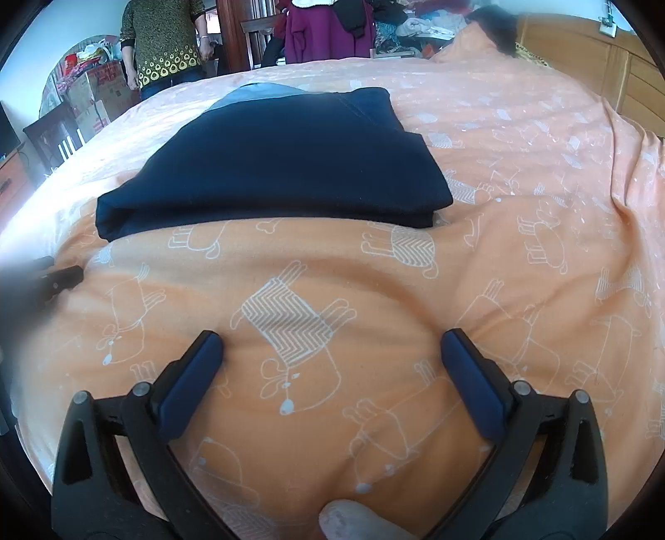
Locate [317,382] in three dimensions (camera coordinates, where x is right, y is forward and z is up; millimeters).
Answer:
(-4, 91, -44)

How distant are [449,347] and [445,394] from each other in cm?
1.9

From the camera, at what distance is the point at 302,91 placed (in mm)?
330

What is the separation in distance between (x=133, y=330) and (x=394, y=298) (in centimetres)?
13.4

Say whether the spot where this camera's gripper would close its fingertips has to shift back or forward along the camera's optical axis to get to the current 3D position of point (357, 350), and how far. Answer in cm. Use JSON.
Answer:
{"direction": "back", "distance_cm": 3.1}

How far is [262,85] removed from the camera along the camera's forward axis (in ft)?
1.170

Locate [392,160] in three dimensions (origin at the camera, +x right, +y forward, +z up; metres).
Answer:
(0.041, 0.153, 0.068)

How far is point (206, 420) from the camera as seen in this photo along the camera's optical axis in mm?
80

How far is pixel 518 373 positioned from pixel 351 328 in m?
0.076

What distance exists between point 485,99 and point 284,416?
0.541 meters

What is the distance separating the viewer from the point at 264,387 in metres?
0.090

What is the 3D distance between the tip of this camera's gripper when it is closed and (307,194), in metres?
0.076

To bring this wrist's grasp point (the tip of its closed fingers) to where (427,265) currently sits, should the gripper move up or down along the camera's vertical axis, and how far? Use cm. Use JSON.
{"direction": "up", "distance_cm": 3.7}

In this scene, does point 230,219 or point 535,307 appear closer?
point 535,307

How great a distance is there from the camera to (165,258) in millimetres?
131

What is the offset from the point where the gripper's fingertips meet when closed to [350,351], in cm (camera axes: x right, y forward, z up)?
(0.7, -3.1, 0.3)

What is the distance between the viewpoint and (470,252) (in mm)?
118

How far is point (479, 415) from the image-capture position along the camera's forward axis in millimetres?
67

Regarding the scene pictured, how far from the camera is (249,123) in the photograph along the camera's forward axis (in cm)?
19.0

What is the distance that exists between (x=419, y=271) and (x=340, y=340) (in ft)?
0.160

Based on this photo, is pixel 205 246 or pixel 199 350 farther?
pixel 205 246

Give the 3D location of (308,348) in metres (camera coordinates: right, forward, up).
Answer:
(-0.008, 0.100, -0.033)

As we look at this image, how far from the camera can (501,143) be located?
21.3 centimetres

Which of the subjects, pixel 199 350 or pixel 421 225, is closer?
pixel 199 350

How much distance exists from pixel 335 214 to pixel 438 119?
24.4 cm
